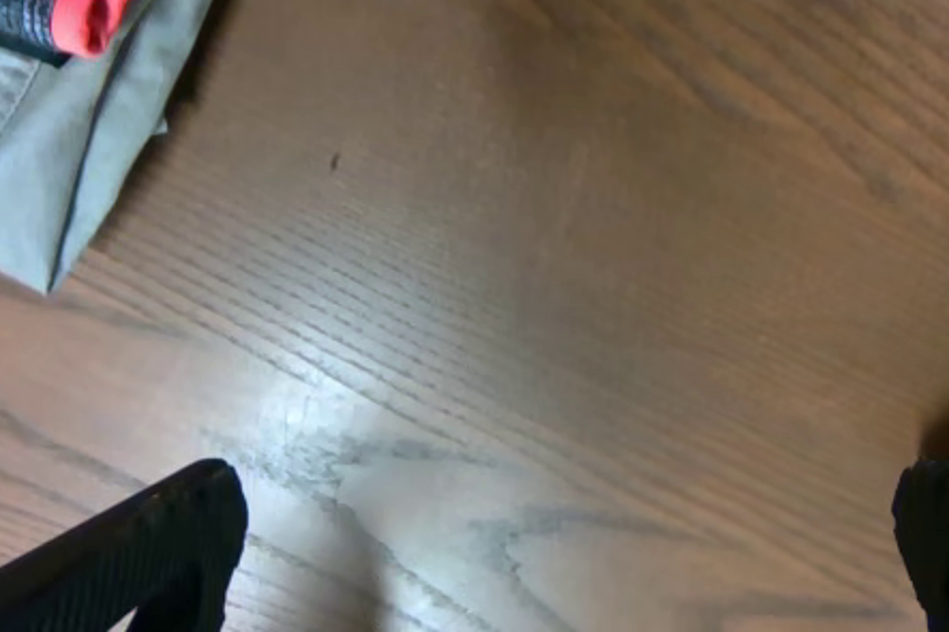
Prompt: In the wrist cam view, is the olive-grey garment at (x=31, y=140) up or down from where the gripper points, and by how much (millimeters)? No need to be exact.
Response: About 3mm up.

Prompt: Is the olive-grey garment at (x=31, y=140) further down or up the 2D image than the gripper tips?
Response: The olive-grey garment at (x=31, y=140) is further up in the 2D image.

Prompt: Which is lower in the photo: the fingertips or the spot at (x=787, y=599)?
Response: The spot at (x=787, y=599) is lower in the photo.

